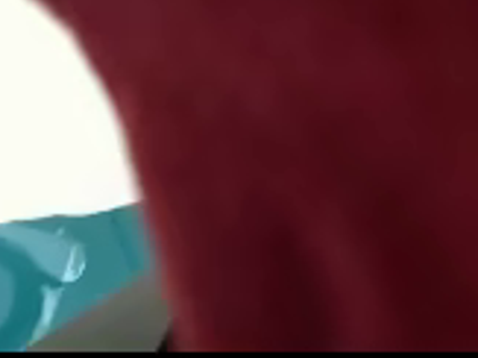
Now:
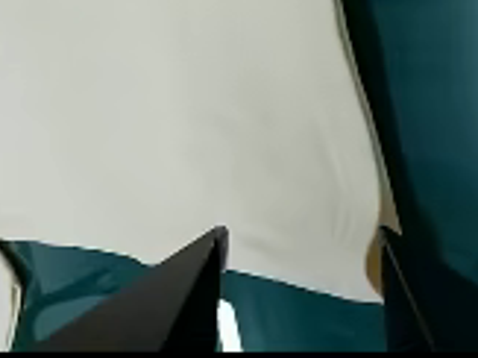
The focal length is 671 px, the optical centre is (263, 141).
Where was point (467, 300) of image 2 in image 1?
on the gripper
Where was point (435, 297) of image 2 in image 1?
on the gripper
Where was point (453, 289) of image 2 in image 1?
on the gripper
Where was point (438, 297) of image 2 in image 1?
on the gripper
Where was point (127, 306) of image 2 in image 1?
on the gripper
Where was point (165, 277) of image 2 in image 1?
on the gripper
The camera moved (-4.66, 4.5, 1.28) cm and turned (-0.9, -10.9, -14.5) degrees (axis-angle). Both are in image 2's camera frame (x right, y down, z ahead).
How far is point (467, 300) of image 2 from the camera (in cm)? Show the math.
In image 1: it moves with the camera, so can't triangulate
Depth by eye ≈ 12.1 cm
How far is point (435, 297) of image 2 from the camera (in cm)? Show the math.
In image 1: it moves with the camera, so can't triangulate
Depth by eye ≈ 12.3 cm
